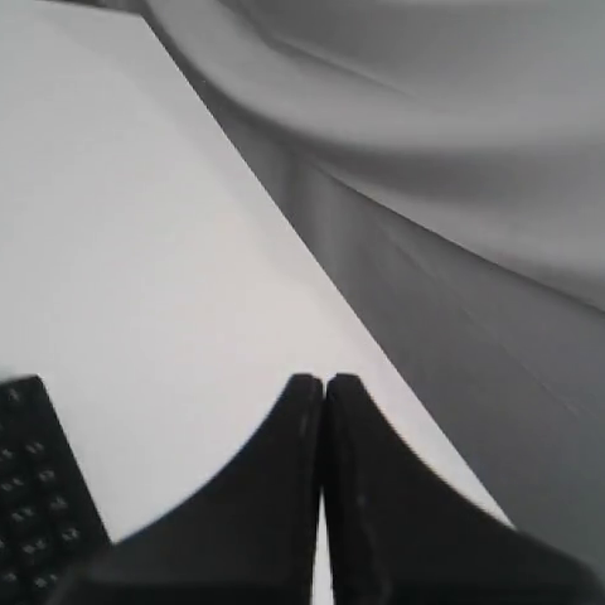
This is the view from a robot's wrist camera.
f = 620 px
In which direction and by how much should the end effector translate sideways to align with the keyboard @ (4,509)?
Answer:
Left by 173 millimeters.
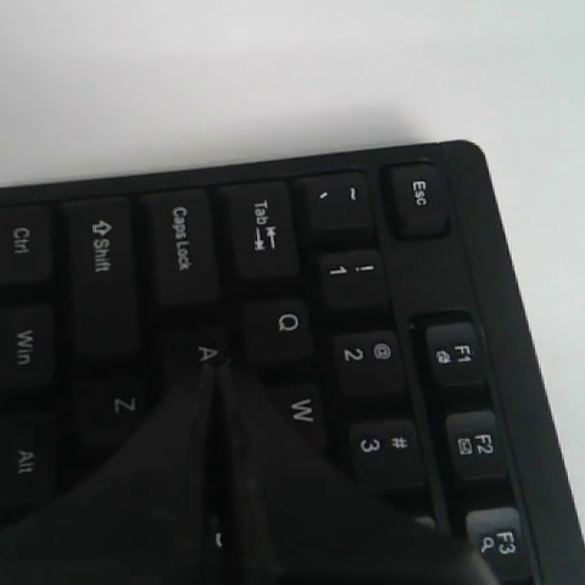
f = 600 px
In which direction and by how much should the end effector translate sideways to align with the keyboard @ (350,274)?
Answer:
Right by 31 millimeters.
